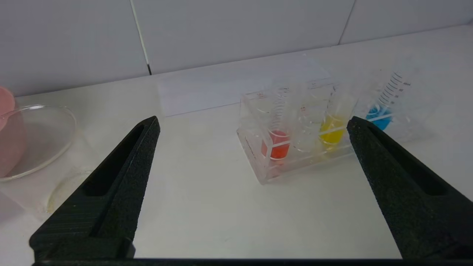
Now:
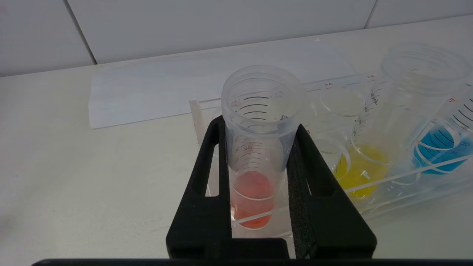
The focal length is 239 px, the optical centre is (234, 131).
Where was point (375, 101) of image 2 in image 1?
[335, 89]
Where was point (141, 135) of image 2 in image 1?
[197, 118]
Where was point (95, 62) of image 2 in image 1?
[150, 73]
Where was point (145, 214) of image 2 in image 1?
[211, 161]
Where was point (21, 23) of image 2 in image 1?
[112, 49]
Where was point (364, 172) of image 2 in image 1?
[332, 124]
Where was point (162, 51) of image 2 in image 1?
[197, 64]
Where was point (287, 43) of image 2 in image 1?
[284, 57]
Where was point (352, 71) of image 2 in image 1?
[329, 76]
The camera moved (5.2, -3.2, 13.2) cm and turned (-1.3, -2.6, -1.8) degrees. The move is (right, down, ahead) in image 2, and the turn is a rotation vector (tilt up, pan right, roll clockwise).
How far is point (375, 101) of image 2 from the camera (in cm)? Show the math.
Match in image 1: (335, 89)
Lens distortion: small
Corrected for the turn = (335, 89) rotated by (1.3, 2.6, 1.8) degrees = (350, 86)
Shift in x = 350 - 375 = -25 px
Pixels from centre = 350 - 234 = 116 px
Depth = (focal length · move right - pixels from centre · move ahead) / shift = (239 · 5.2 - 116 · 13.2) / (-25) = (1242.8 - 1531.2) / (-25) = -288.4 / (-25) = 11.5 cm
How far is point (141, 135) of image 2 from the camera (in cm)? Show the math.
Match in image 1: (197, 118)
Lens distortion: small
Corrected for the turn = (197, 118) rotated by (1.3, 2.6, 1.8) degrees = (208, 112)
Shift in x = 208 - 141 = 67 px
Pixels from centre = 208 - 234 = -26 px
Depth = (focal length · move right - pixels from centre · move ahead) / shift = (239 · 5.2 - (-26) · 13.2) / 67 = (1242.8 - (-343.2)) / 67 = 1586 / 67 = 23.7 cm
